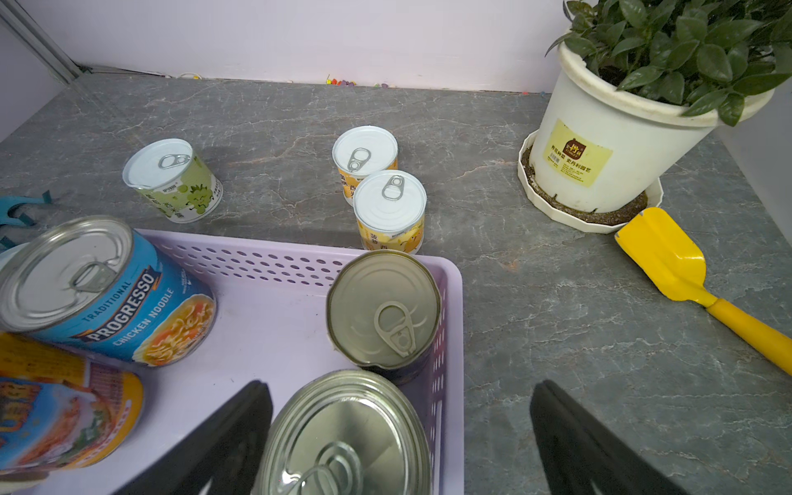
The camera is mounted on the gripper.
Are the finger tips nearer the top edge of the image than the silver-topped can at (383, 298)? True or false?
False.
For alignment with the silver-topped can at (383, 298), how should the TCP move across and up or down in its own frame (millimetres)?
10 millimetres left and 23 millimetres down.
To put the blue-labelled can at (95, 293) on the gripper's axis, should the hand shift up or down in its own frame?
Down.
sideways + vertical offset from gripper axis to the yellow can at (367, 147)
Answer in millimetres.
38 millimetres left and 35 millimetres up.
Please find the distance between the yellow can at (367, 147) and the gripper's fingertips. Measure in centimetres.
Around 27 centimetres.
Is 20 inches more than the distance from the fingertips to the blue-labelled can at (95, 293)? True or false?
True.
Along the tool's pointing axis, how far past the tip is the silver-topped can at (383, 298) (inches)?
Around 3 inches.
